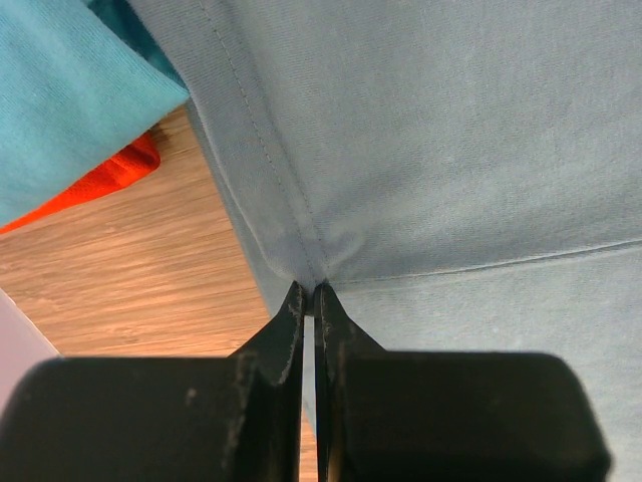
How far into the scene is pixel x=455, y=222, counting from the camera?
5.4 in, roughly.
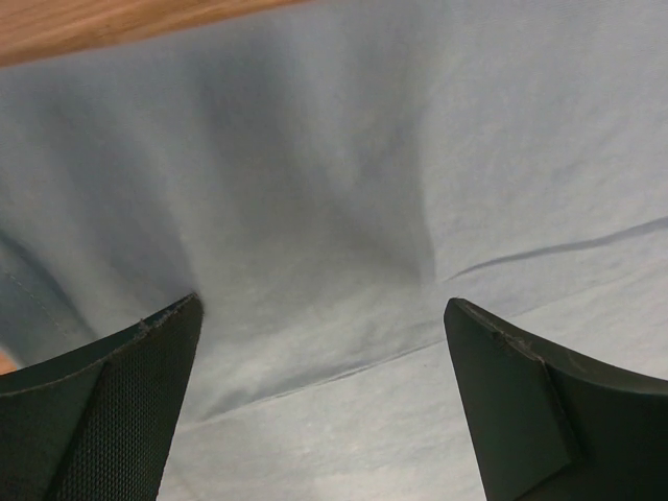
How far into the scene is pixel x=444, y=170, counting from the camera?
5.6 in, roughly.
